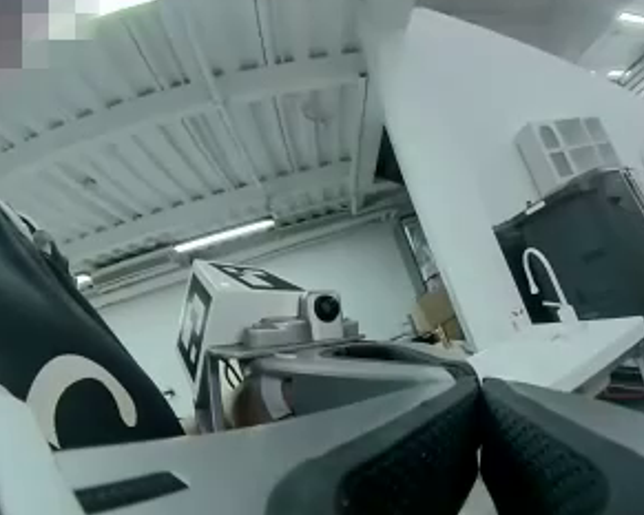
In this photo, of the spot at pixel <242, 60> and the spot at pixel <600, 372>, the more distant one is the spot at pixel <242, 60>.
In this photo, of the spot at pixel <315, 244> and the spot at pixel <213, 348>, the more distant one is the spot at pixel <315, 244>.
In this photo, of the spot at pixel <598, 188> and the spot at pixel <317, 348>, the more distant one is the spot at pixel <598, 188>.
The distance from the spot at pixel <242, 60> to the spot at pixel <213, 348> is 240.5cm.
